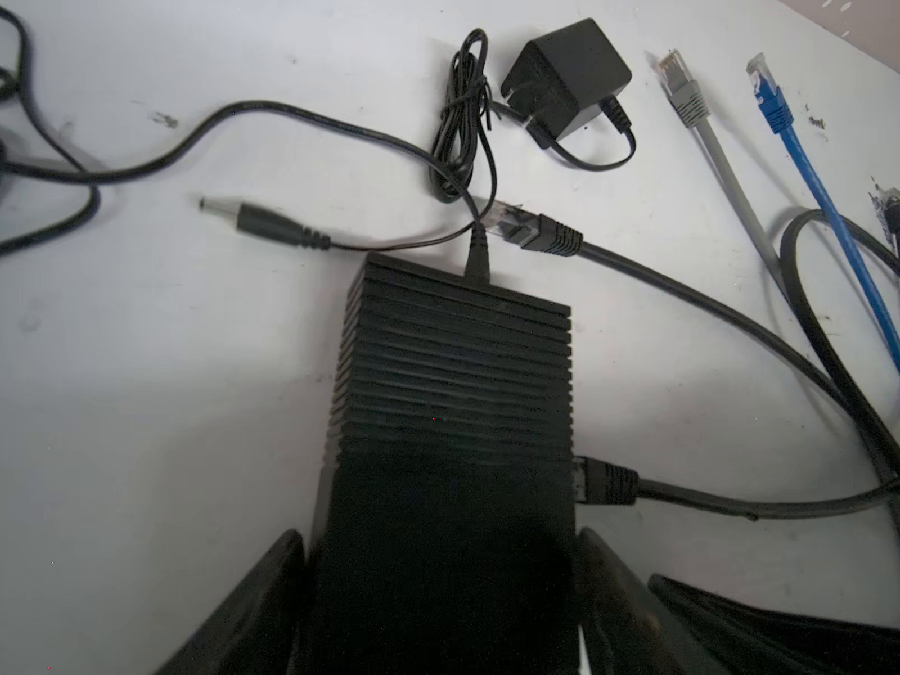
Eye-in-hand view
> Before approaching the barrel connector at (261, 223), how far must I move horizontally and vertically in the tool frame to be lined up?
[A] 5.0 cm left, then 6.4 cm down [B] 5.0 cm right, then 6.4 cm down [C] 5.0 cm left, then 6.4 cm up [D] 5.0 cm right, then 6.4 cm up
[C]
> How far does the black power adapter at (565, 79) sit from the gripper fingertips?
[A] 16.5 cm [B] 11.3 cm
[A]
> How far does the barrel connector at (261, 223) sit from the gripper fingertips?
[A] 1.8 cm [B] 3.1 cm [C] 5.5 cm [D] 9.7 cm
[D]
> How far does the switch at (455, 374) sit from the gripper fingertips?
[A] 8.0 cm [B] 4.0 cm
[B]
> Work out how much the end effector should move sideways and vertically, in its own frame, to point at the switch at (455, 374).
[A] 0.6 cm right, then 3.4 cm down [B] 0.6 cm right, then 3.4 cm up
[B]
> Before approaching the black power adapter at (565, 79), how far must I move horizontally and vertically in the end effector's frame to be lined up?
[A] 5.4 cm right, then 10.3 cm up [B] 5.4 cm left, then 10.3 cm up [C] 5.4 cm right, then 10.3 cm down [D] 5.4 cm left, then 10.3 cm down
[A]
